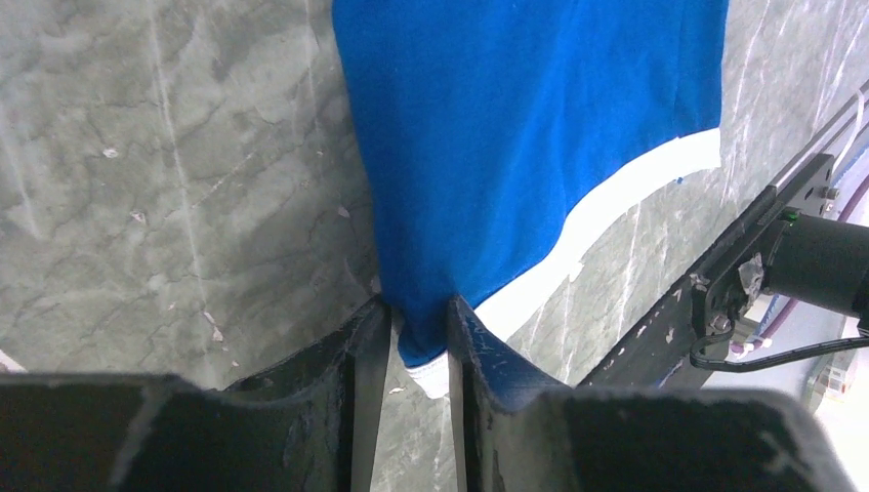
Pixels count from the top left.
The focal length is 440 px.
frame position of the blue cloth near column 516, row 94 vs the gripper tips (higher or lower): higher
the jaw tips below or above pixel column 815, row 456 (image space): above
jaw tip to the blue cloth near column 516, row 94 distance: 8 cm
